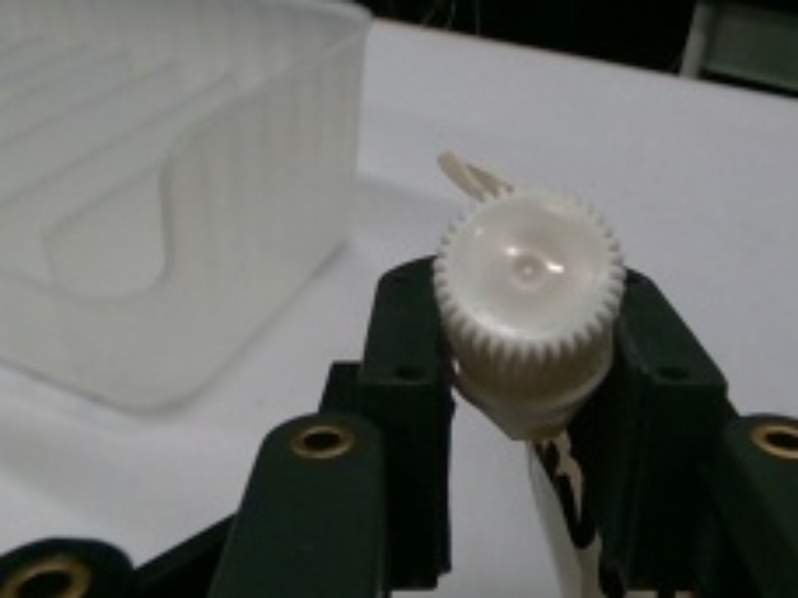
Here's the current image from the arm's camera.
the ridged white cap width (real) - 2.0 cm
